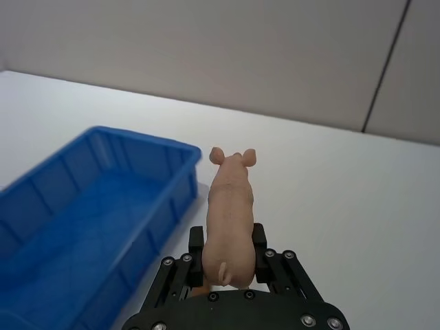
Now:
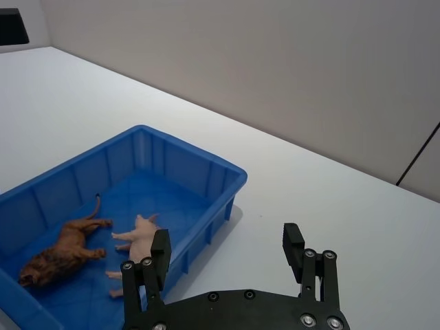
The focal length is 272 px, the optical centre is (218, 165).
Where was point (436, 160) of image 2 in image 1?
[391, 99]
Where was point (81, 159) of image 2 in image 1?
[38, 170]
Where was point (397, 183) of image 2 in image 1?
[363, 130]
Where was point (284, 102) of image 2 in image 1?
[238, 75]
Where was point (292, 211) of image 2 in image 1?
[258, 177]
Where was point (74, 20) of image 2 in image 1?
[23, 40]
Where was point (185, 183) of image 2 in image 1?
[150, 173]
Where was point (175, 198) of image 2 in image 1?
[143, 189]
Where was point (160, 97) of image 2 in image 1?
[122, 98]
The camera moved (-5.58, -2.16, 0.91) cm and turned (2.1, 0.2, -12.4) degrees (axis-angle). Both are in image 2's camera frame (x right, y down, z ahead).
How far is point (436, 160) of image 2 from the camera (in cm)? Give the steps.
Match in image 1: (391, 99)
Lens distortion: small
Corrected for the turn = (391, 99) rotated by (-2.1, -0.2, 12.4) degrees = (398, 148)
Parallax in x = 398 - 436 = -38 px
Pixels from centre = 398 - 218 = 180 px
Depth = (focal length * move right - pixels from centre * move ahead) / parallax = (272 * (-5.58) - 180 * 0.91) / (-38) = (-1517.76 - 163.8) / (-38) = -1681.56 / (-38) = 44.3 cm
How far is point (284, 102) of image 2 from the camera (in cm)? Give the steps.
Match in image 1: (238, 75)
Lens distortion: small
Corrected for the turn = (238, 75) rotated by (-2.1, -0.2, 12.4) degrees = (254, 92)
Parallax in x = 254 - 284 = -30 px
Pixels from centre = 254 - 218 = 36 px
Depth = (focal length * move right - pixels from centre * move ahead) / parallax = (272 * (-5.58) - 36 * 0.91) / (-30) = (-1517.76 - 32.76) / (-30) = -1550.52 / (-30) = 51.7 cm
